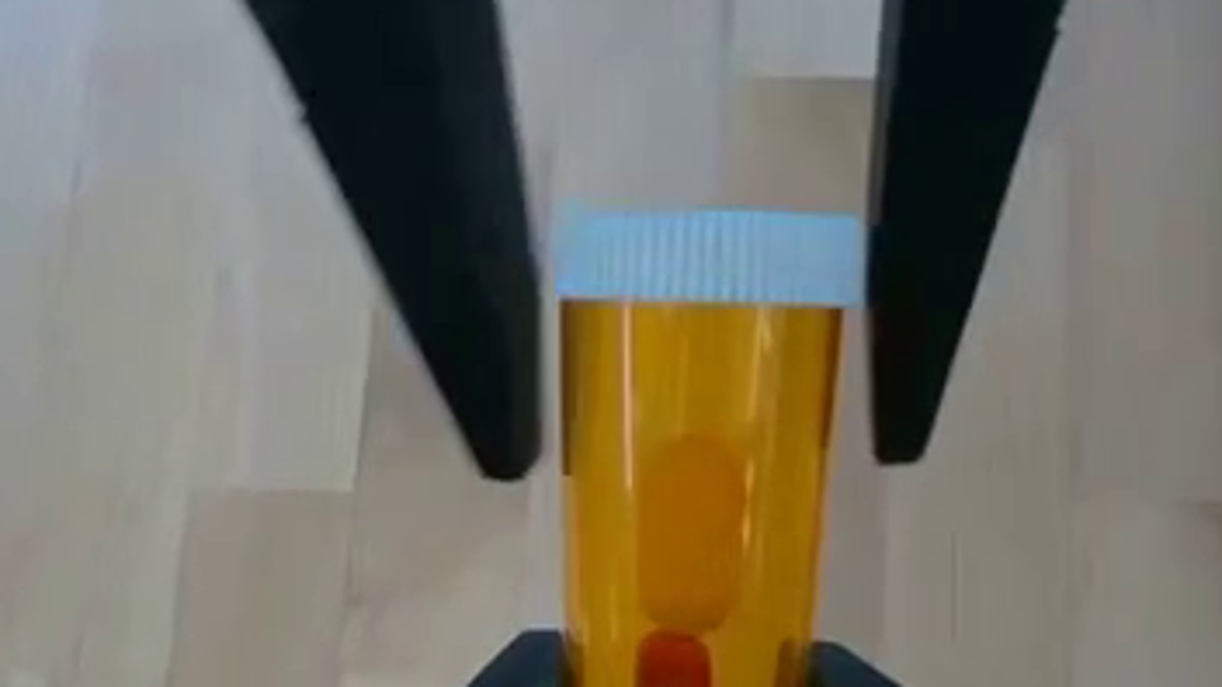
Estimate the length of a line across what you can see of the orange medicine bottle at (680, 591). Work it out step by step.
Physical span: about 2.1 cm
Edge pixels: (567, 591), (814, 591)
Span in pixels = 814 - 567 = 247 px
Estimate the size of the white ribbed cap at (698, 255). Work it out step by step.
Physical span: about 2.6 cm
Edge pixels: (553, 251), (862, 260)
Span in pixels = sqrt((862 - 553)^2 + (260 - 251)^2) = 309 px
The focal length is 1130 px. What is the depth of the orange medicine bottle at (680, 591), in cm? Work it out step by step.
Distance from the camera = focal length * physical span / span in pixels = 1130 * 2.1 / 247 = 9.6 cm
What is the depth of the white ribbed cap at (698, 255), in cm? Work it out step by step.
Distance from the camera = focal length * physical span / span in pixels = 1130 * 2.6 / 309 = 9.5 cm
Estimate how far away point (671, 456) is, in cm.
9.4
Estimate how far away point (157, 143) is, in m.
0.333
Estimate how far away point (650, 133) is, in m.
0.318
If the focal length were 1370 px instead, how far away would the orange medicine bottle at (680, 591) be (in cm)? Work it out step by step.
Distance from the camera = focal length * physical span / span in pixels = 1370 * 2.1 / 247 = 11.6 cm
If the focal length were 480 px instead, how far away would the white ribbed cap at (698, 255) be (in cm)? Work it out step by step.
Distance from the camera = focal length * physical span / span in pixels = 480 * 2.6 / 309 = 4.0 cm
